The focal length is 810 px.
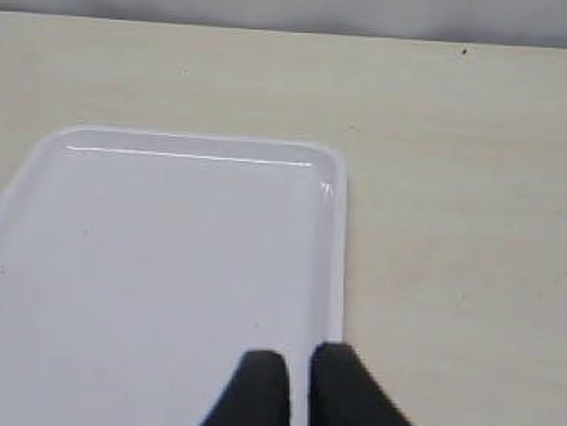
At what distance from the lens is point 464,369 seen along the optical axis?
390mm

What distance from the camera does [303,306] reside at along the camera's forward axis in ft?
1.37

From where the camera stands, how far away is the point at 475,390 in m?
0.38

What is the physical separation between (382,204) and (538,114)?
0.605 ft

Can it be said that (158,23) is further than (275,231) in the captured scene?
Yes

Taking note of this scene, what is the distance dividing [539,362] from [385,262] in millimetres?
99

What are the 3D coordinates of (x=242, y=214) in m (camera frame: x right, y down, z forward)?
(-0.024, 0.001, 0.479)

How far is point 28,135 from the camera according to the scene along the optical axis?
0.55 meters

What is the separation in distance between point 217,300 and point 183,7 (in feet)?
1.25

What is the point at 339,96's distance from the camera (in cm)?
62.1

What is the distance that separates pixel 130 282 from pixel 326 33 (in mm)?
373

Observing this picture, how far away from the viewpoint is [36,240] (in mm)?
448

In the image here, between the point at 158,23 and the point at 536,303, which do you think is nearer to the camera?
the point at 536,303

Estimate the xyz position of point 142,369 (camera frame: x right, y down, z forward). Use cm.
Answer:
(-6.6, 7.2, 37.5)

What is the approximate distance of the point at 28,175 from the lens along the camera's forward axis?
488 millimetres

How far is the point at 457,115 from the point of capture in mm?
604

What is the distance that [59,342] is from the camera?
0.39 metres

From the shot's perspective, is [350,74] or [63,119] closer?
[63,119]

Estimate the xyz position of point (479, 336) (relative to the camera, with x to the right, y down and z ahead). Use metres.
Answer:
(0.098, 0.062, 0.409)

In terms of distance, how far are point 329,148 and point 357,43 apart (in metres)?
0.19

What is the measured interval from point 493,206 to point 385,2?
0.876 ft

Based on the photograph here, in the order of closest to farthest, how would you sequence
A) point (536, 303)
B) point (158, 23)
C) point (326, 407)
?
point (326, 407) < point (536, 303) < point (158, 23)

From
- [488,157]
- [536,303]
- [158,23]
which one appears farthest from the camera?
[158,23]
